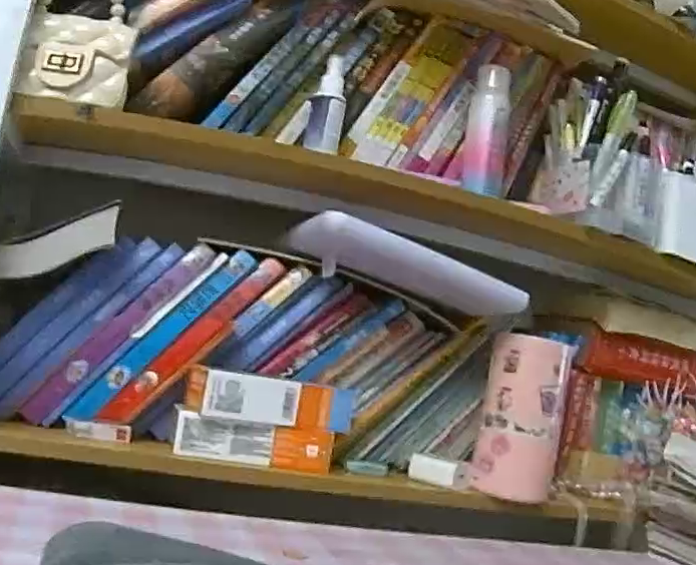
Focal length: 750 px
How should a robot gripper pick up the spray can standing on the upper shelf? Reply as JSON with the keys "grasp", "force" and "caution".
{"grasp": "around the sides of the body", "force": "gentle but firm", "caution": "do not press the top or puncture the can"}
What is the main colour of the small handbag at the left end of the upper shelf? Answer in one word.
Cream
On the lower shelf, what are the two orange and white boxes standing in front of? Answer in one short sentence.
The two boxes are in front of a row of leaning books.
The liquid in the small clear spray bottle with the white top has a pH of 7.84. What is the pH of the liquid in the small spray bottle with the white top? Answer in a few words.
A pH of 7.84
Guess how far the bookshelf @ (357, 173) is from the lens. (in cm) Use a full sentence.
The camera is separated from the bookshelf @ (357, 173) by 69.3 cm.
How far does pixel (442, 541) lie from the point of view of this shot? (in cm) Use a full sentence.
In this image, the depth of pixel (442, 541) is roughly 65.2 cm.
